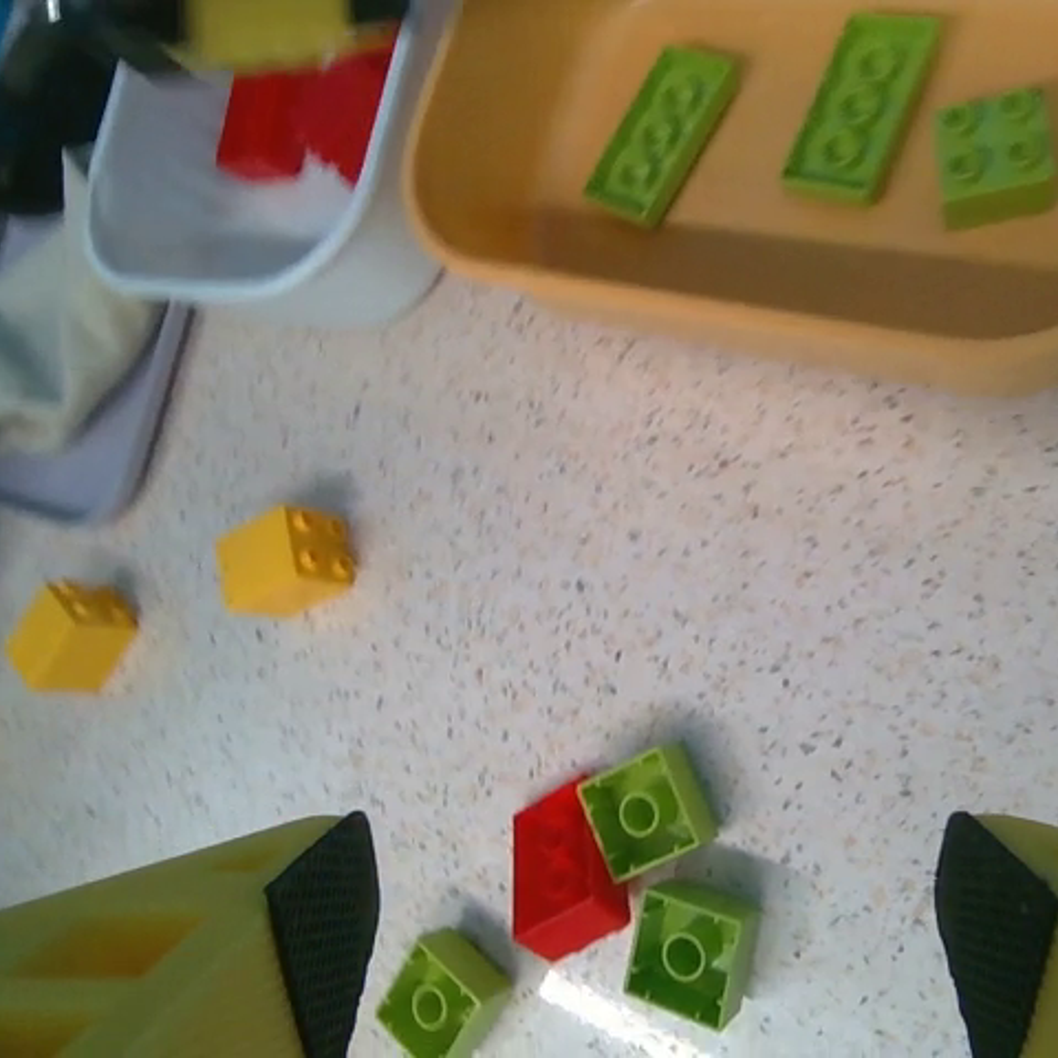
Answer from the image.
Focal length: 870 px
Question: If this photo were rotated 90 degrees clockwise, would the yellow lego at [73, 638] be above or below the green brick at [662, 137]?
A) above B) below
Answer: A

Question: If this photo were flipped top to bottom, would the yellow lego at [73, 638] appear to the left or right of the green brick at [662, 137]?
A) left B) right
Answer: A

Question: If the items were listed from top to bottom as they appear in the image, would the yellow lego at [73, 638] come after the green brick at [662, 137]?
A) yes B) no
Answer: A

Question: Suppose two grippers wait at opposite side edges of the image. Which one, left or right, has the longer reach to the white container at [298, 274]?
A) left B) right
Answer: B

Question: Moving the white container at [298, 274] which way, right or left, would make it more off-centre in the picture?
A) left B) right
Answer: A

